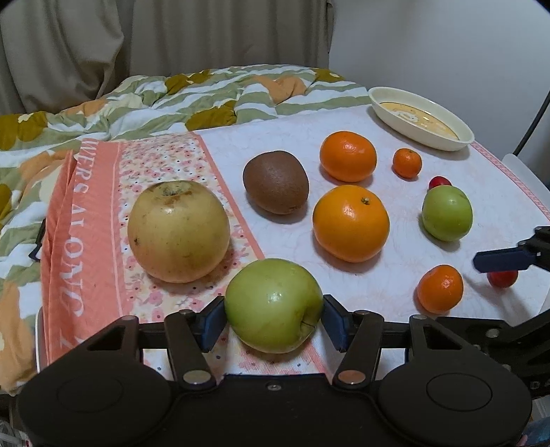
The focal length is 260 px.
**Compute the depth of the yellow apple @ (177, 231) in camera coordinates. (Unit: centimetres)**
About 14.6 centimetres

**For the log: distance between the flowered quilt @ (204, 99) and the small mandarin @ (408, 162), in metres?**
About 0.770 metres

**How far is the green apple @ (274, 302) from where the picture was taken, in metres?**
About 0.121 metres

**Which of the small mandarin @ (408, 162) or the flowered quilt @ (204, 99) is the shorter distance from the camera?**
The small mandarin

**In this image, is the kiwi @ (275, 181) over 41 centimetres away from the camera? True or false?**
False

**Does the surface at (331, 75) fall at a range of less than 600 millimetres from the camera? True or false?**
False

